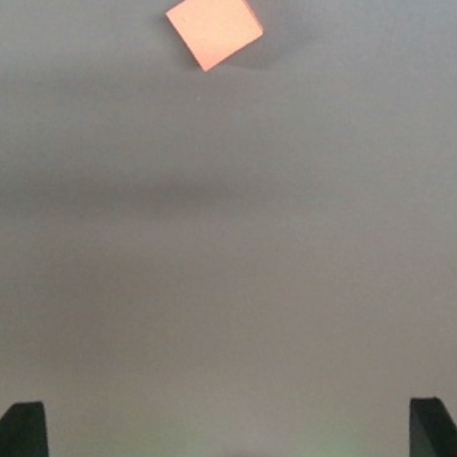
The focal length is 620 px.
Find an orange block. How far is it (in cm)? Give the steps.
Position in the image: (214, 21)
Edge pixels: (186, 42), (246, 2)
Span in pixels = sqrt((246 - 186)^2 + (42 - 2)^2) = 72 px
Real span ≈ 6.2 cm
Distance = focal length * real span / span in pixels = 620 * 6.2 / 72 = 53.4 cm
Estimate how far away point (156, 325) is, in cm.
68.1
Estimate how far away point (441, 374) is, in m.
0.688
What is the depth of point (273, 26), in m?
0.582
